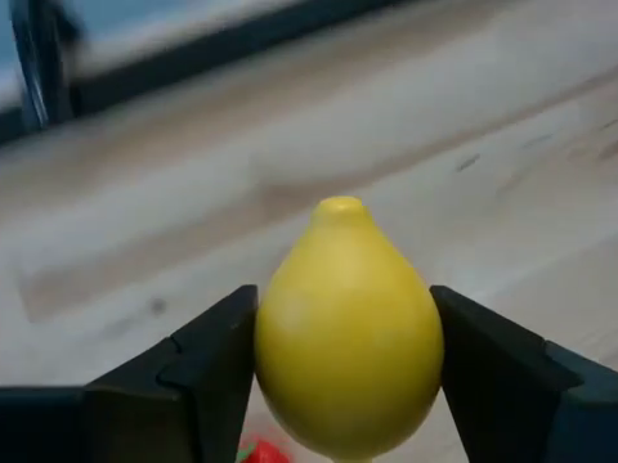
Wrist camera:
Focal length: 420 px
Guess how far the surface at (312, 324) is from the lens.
It's roughly 8.2 centimeters from the lens.

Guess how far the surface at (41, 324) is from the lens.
It's roughly 22.1 centimeters from the lens.

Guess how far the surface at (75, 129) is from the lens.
It's roughly 23.6 centimeters from the lens.

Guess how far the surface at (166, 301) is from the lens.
It's roughly 22.7 centimeters from the lens.

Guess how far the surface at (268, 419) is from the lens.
It's roughly 22.3 centimeters from the lens.

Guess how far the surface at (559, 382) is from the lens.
It's roughly 6.0 centimeters from the lens.

